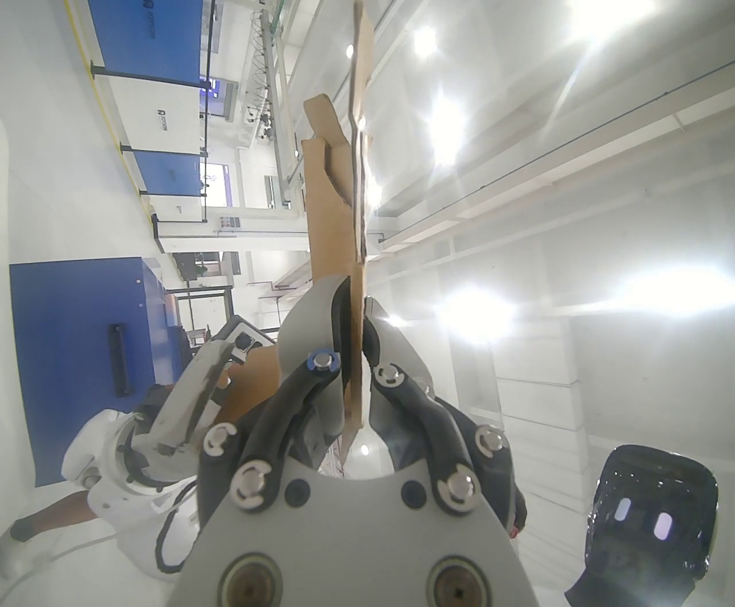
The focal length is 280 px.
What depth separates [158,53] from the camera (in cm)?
246.5

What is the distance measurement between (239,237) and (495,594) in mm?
6381

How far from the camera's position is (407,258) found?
5.62 metres

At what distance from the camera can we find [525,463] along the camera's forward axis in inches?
153.77

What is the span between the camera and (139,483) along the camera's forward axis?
218 millimetres

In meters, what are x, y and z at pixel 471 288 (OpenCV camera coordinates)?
(1.901, -0.243, 4.549)

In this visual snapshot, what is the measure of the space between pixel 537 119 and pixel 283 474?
4.67 meters

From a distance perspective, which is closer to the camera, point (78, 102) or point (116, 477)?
point (116, 477)

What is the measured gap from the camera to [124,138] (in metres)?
3.44

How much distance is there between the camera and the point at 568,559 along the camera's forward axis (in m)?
3.31

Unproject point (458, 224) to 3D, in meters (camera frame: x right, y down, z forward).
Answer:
(1.666, -1.290, 4.473)

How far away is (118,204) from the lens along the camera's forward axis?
3.36 m

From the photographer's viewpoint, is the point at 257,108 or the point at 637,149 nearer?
the point at 637,149

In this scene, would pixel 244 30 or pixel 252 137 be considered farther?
pixel 252 137

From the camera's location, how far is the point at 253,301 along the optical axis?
25.055 ft

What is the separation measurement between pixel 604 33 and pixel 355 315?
442.3 cm

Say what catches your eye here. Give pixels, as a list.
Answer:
- cardboard (332,218)

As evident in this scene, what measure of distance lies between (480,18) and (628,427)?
5077 mm
